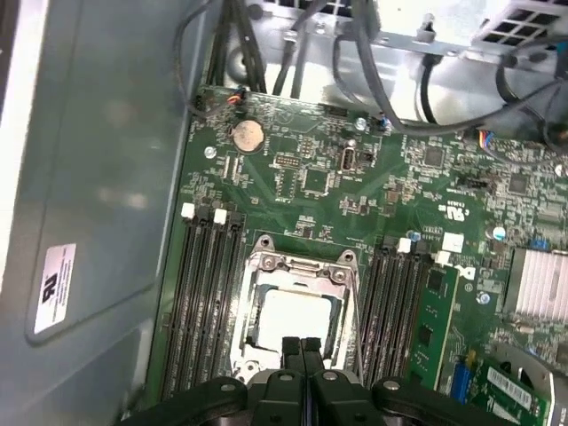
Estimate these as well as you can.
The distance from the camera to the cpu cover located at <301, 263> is 22.7 cm.
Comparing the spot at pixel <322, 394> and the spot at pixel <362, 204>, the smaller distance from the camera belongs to the spot at pixel <322, 394>.
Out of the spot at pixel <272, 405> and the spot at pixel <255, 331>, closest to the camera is the spot at pixel <272, 405>.
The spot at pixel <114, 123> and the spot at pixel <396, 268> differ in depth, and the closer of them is the spot at pixel <114, 123>.
